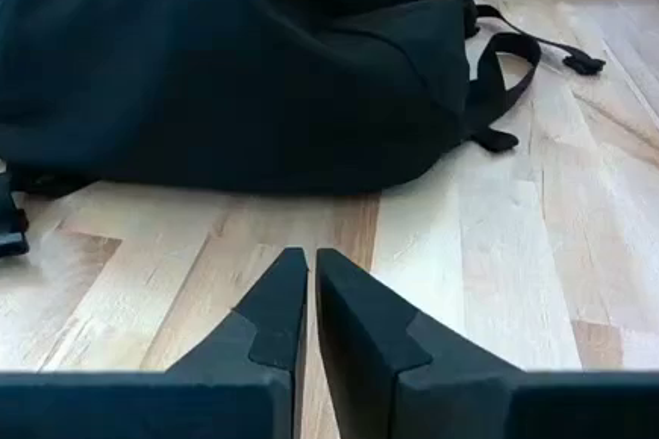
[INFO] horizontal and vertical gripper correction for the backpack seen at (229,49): left: 29 millimetres / up: 32 millimetres
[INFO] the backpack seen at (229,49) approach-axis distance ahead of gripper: 172 millimetres
